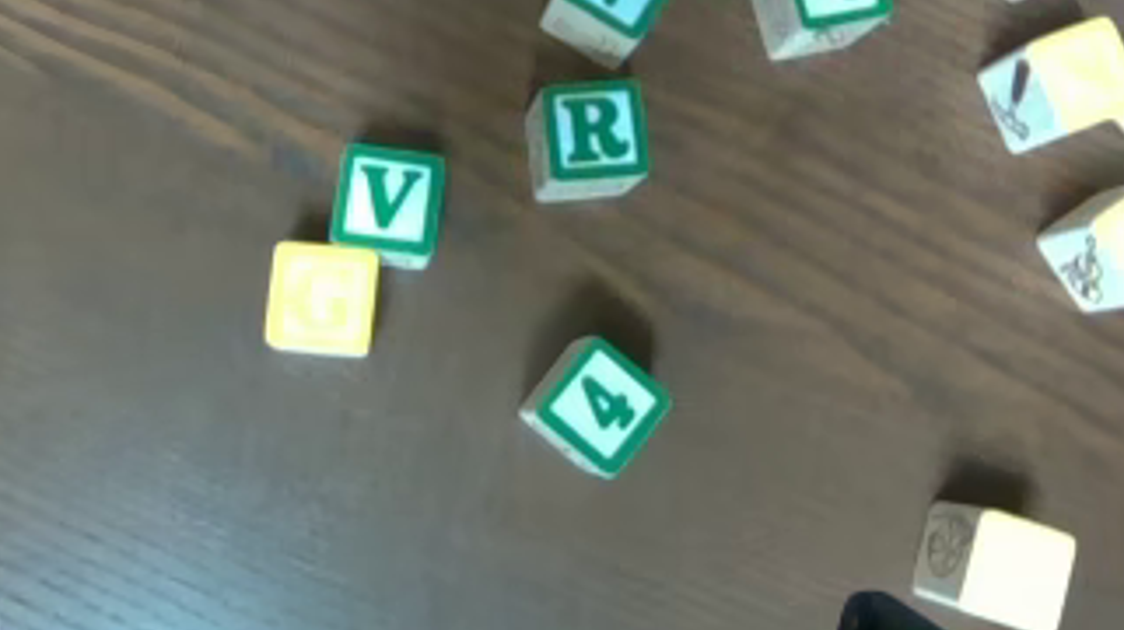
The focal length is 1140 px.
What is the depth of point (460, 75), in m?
0.371
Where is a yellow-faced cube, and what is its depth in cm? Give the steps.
Position in the image: (320, 274)
Edge pixels: (316, 351), (328, 247)
Apparent size = sqrt((328 - 316)^2 + (351 - 247)^2) = 105 px
Real size ≈ 3.0 cm
Depth = focal length * real size / apparent size = 1140 * 3.0 / 105 = 32.6 cm
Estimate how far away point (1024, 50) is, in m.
0.353
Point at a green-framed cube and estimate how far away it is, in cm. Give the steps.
Position in the image: (390, 180)
Edge pixels: (380, 254), (398, 147)
Apparent size = sqrt((398 - 380)^2 + (254 - 147)^2) = 109 px
Real size ≈ 3.2 cm
Depth = focal length * real size / apparent size = 1140 * 3.2 / 109 = 33.5 cm
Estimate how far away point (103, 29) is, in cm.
36.8
